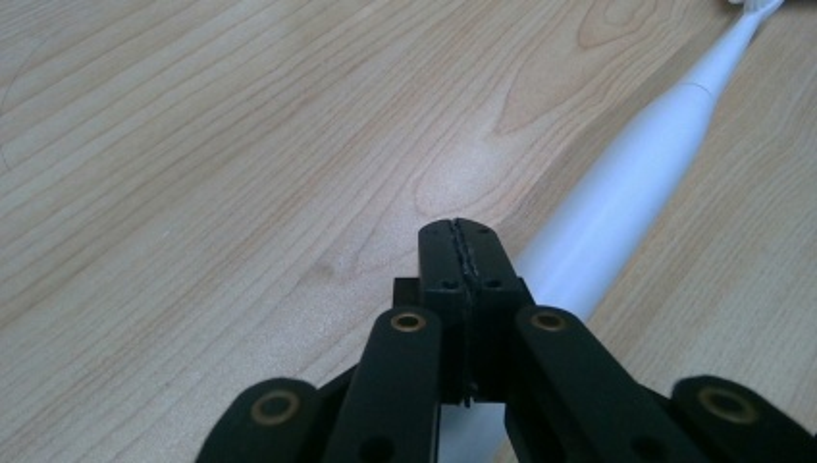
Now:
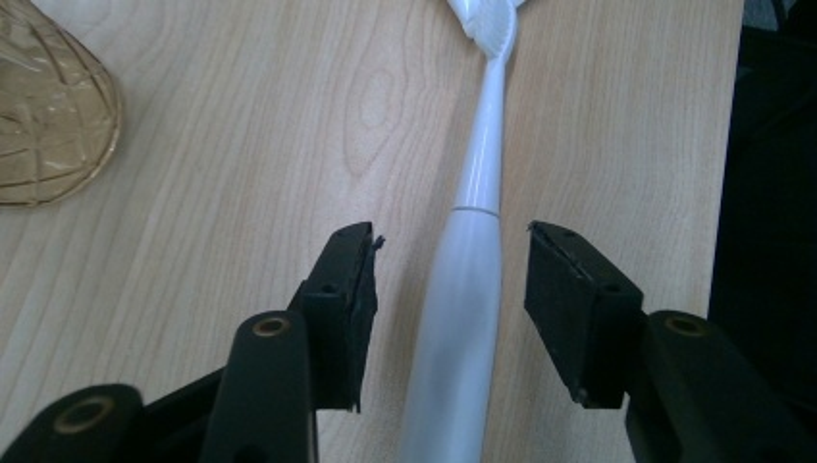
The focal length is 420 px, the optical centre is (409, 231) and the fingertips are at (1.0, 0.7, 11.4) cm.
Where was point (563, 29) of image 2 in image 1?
[805, 40]
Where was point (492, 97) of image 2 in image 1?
[743, 31]
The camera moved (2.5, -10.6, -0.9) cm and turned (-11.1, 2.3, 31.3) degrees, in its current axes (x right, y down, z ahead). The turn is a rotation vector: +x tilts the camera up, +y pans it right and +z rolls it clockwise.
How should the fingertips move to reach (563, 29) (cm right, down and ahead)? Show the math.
Match in image 1: (805, 40)
Lens distortion: small
Corrected for the turn = (805, 40) rotated by (11.1, -2.3, -31.3) degrees = (639, -267)
Parallax in y = -267 - 29 = -296 px
Pixels from centre = -267 - 231 = -498 px
Depth = (focal length · move down - pixels from centre · move ahead) / parallax = (420 · (-10.6) - (-498) · (-0.9)) / (-296) = (-4452 - 448.2) / (-296) = -4900.2 / (-296) = 16.6 cm
Right of the camera ≈ 6.2 cm
Down from the camera ≈ -8.1 cm
Offset = (right, down, depth) - fingertips = (6.2, -8.1, 16.6) - (1.0, 0.7, 11.4) = (5.2, -8.8, 5.2) cm
Between the fingers? no
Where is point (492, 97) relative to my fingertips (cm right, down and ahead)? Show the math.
Match in image 1: (743, 31)
Lens distortion: small
Corrected for the turn = (743, 31) rotated by (11.1, -2.3, -31.3) degrees = (574, -240)
Parallax in y = -240 - 97 = -337 px
Pixels from centre = -240 - 231 = -471 px
Depth = (focal length · move down - pixels from centre · move ahead) / parallax = (420 · (-10.6) - (-471) · (-0.9)) / (-337) = (-4452 - 423.9) / (-337) = -4875.9 / (-337) = 14.5 cm
Right of the camera = (x - centre x) · depth / focal length = (492 - 409) · 14.5 / 420 = 2.9 cm
Down from the camera = (y - centre y) · depth / focal length = (97 - 231) · 14.5 / 420 = -4.6 cm
Offset = (right, down, depth) - fingertips = (2.9, -4.6, 14.5) - (1.0, 0.7, 11.4) = (1.9, -5.3, 3.1) cm
Between the fingers? no
